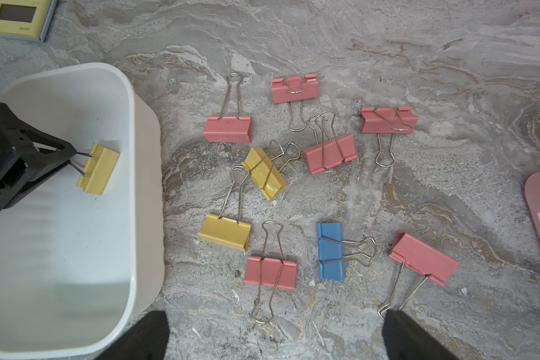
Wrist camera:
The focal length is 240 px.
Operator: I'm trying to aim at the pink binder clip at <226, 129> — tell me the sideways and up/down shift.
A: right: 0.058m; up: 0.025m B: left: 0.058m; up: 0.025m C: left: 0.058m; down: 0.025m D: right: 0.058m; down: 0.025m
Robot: B: left: 0.058m; up: 0.025m
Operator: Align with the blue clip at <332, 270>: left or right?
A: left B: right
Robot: B: right
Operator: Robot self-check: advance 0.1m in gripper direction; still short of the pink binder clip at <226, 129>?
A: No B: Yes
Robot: B: Yes
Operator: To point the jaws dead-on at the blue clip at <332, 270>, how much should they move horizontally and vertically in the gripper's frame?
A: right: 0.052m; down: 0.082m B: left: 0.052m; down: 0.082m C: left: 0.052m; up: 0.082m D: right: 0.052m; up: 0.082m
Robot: A: right: 0.052m; down: 0.082m
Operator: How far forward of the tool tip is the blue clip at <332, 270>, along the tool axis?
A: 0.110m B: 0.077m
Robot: A: 0.110m
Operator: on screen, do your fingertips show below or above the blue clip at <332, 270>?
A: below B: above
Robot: A: below
